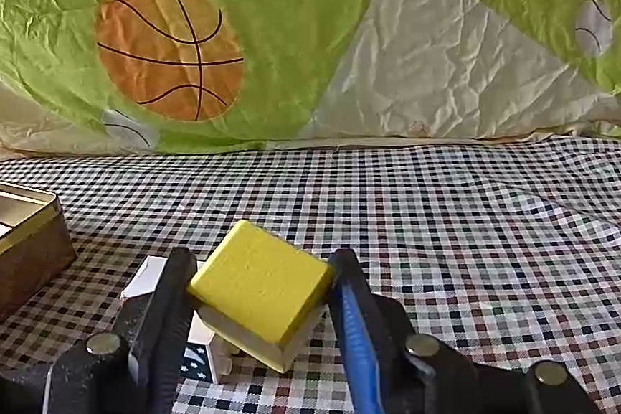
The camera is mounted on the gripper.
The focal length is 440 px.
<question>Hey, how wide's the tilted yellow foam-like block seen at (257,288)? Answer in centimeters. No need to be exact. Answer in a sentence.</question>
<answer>Measured across, the tilted yellow foam-like block seen at (257,288) comes to 3 centimeters.</answer>
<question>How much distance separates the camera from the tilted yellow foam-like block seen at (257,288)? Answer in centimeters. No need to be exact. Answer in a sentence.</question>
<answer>From the viewpoint of this photo, the tilted yellow foam-like block seen at (257,288) is 10 centimeters away.</answer>
